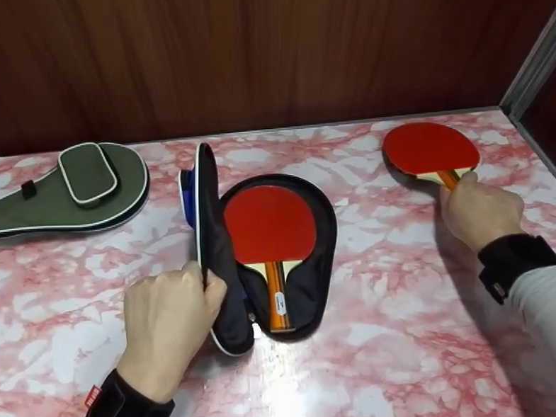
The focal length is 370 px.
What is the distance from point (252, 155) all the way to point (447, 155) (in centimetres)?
34.3

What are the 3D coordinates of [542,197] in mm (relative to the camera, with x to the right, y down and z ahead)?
(443, -20, 674)

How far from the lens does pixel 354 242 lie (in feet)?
1.998

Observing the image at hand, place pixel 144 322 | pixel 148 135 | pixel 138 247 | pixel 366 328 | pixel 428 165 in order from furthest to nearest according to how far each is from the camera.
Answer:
pixel 148 135 → pixel 428 165 → pixel 138 247 → pixel 366 328 → pixel 144 322

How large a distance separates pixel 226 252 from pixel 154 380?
18.9 cm

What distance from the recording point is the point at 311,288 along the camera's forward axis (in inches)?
21.72

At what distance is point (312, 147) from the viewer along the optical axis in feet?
2.412

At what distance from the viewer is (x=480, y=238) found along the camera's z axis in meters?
0.492

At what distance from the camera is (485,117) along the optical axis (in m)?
0.796

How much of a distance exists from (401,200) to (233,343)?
377mm

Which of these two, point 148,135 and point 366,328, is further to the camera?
point 148,135

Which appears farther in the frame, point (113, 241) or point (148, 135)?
point (148, 135)

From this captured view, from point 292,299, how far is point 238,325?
9.5 centimetres

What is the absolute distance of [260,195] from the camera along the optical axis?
63.6cm

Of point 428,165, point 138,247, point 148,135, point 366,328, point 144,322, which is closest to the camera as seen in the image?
point 144,322

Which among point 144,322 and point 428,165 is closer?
point 144,322

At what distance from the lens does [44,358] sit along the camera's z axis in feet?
1.596

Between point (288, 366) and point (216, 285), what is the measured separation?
15.5 cm

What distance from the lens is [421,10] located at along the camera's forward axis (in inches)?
25.77

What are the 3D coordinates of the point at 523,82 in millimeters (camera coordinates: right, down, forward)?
(489, -253, 789)

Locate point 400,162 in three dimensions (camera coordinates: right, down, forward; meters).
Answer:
(0.211, -0.081, 0.669)

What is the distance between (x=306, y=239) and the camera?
0.589m

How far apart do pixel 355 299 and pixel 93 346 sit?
37.4 cm
